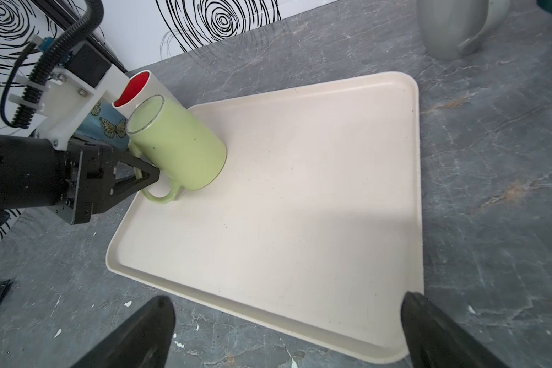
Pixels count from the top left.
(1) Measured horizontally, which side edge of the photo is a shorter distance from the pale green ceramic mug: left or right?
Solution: left
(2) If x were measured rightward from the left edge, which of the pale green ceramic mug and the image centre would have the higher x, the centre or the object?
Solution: the centre
